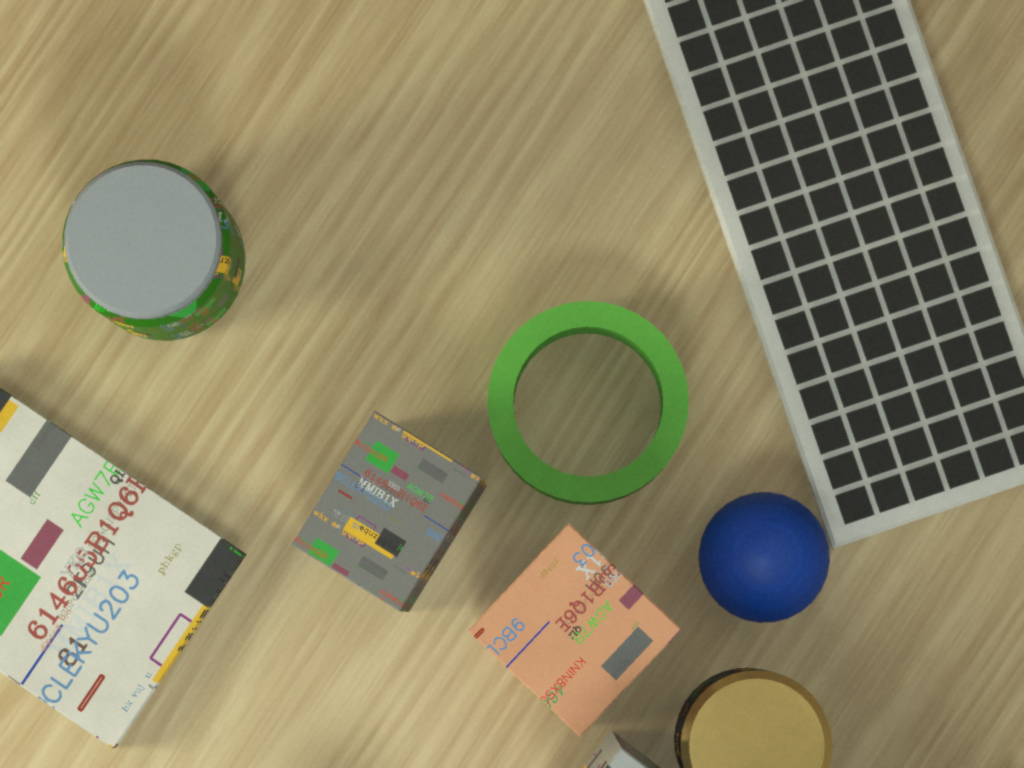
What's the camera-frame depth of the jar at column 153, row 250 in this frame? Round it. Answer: Approximately 6 feet.
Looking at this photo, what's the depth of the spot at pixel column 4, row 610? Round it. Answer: Approximately 7 feet.
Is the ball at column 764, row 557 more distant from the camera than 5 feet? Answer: Yes.
